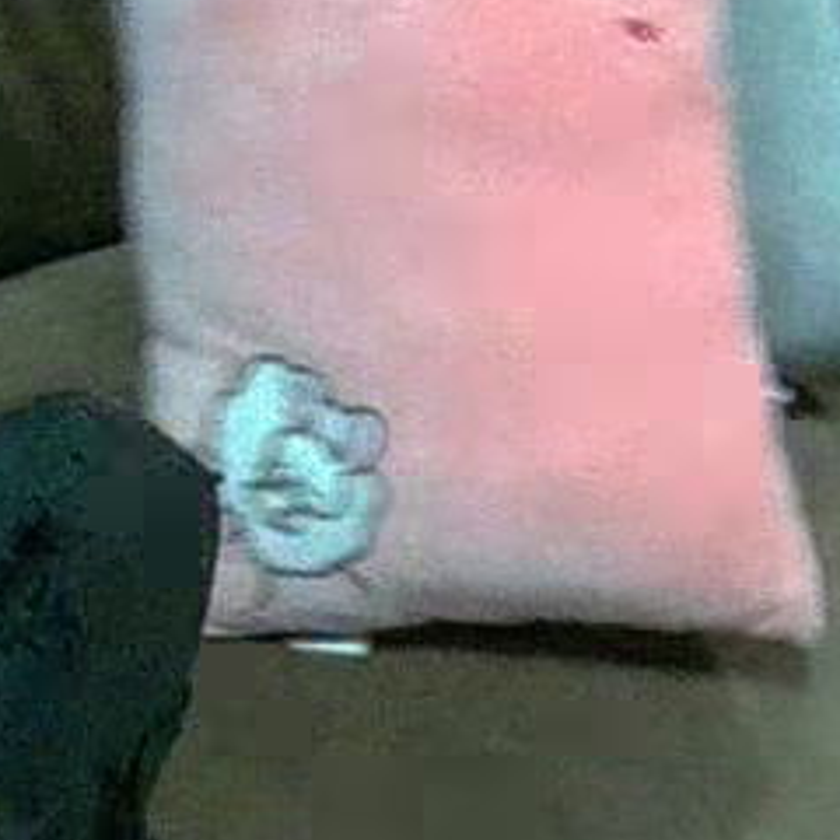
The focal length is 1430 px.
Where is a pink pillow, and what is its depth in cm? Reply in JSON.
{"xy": [467, 190], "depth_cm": 53.3}
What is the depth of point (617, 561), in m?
0.535
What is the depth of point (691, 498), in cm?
53.5
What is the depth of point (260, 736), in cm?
56.0
